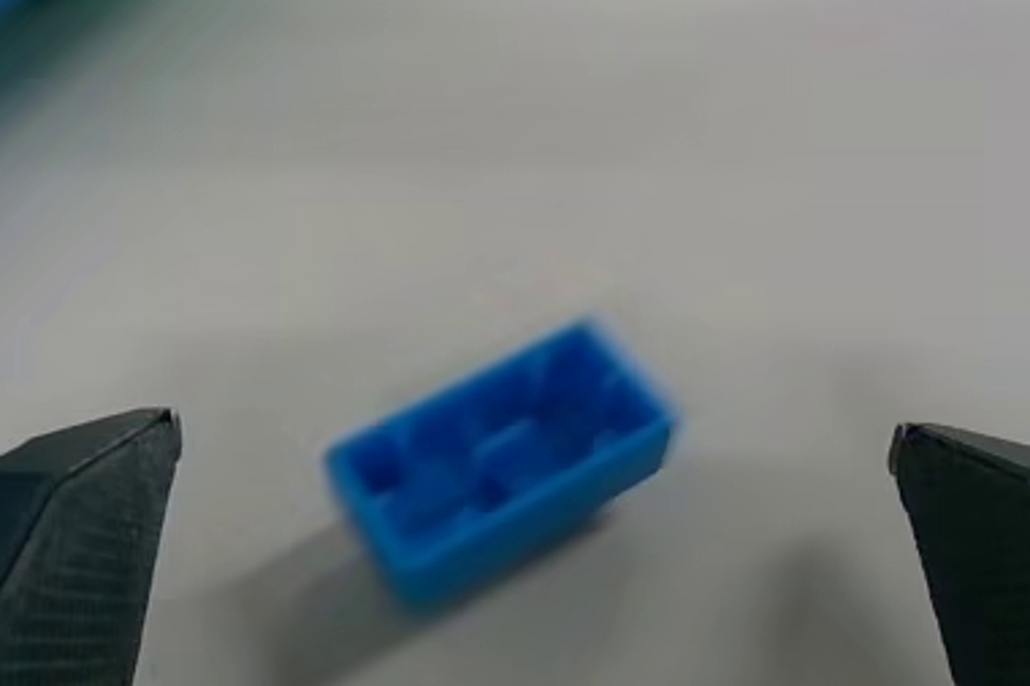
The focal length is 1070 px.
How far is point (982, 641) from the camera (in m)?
0.083
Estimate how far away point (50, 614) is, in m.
0.070
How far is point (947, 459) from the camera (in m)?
0.092
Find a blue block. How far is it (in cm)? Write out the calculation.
Location: (500, 456)
Edges: (360, 539), (649, 384)
Apparent size = √((649 - 360)² + (539 - 384)²) = 328 px
Actual size ≈ 3.3 cm
Depth = focal length × actual size / apparent size = 1070 × 3.3 / 328 = 10.8 cm
